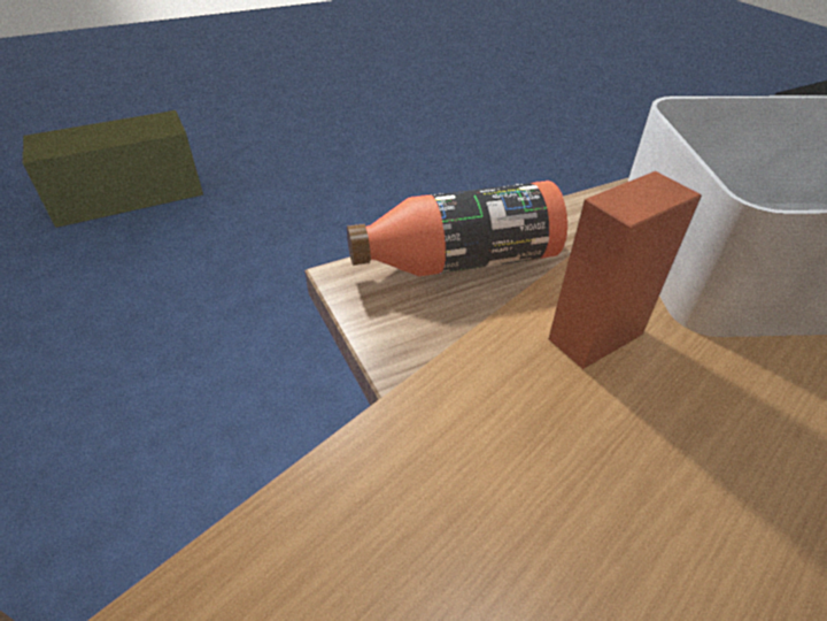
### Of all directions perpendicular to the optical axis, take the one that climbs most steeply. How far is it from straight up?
43 degrees.

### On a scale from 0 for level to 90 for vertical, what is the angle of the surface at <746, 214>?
90 degrees.

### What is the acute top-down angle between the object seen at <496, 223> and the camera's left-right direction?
14 degrees.

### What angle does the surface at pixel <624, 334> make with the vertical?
0 degrees.

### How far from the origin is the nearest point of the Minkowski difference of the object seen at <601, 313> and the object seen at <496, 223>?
5.2 cm.

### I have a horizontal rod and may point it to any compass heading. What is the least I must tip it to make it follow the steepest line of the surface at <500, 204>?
21 degrees.

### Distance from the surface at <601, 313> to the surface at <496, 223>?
11.0 cm.

